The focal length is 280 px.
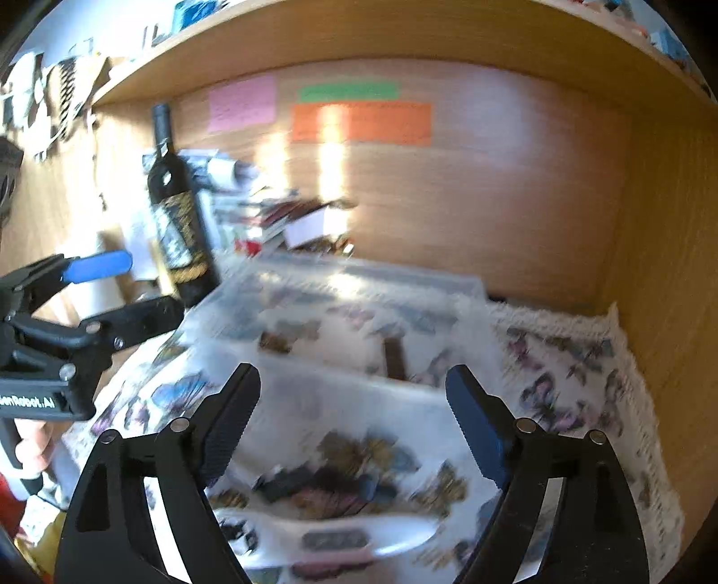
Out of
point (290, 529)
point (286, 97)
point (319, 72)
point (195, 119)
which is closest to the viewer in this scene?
point (290, 529)

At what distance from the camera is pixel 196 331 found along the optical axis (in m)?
0.303

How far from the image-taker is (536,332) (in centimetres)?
30.3

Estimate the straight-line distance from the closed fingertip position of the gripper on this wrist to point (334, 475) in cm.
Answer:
10.8

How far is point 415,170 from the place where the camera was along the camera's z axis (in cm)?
34.7

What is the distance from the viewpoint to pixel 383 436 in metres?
0.204

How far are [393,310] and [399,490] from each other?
221 mm

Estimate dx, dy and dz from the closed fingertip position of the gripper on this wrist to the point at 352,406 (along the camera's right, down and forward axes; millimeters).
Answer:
(-2, 58, 100)

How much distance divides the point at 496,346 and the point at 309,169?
0.362 m

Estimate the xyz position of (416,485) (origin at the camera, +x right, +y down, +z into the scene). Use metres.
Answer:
(0.047, 0.139, 0.168)

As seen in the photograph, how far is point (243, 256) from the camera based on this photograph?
368mm

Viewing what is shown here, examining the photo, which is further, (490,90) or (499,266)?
(499,266)

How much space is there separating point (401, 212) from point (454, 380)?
329mm

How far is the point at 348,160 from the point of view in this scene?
1.207 ft

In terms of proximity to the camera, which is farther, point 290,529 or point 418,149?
point 418,149

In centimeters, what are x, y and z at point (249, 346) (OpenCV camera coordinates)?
(-11.4, 5.4, 28.8)

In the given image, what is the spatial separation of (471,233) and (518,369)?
0.203m

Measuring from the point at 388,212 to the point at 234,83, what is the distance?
1.147 feet

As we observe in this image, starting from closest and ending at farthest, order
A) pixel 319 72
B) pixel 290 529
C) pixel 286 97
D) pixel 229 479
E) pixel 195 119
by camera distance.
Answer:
1. pixel 290 529
2. pixel 229 479
3. pixel 319 72
4. pixel 286 97
5. pixel 195 119

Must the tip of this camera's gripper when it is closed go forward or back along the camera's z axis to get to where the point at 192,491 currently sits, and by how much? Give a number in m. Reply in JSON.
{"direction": "back", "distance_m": 0.086}

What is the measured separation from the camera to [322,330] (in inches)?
12.40

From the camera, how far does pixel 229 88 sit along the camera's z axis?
0.337 metres

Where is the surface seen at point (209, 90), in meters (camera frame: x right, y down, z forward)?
(-0.258, -0.373, 0.344)

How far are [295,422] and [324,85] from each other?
1.378ft

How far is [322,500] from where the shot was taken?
15.9cm

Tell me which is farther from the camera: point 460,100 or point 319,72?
point 319,72

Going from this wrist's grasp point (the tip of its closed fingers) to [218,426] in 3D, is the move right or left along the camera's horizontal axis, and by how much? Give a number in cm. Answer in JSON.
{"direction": "left", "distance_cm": 4.0}
